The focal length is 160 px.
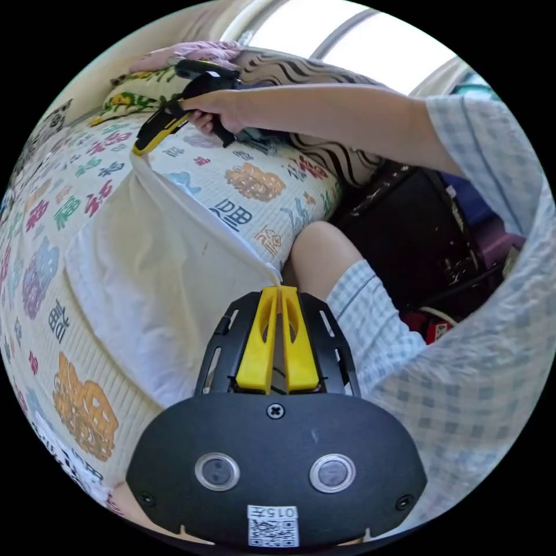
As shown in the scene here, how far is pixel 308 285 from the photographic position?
1.032 ft

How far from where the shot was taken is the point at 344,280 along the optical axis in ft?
0.89

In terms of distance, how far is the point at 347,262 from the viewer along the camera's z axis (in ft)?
0.95

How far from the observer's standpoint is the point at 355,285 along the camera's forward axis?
0.26m

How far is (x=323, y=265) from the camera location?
308 mm

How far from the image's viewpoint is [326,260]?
1.017 ft

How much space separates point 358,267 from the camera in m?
0.28
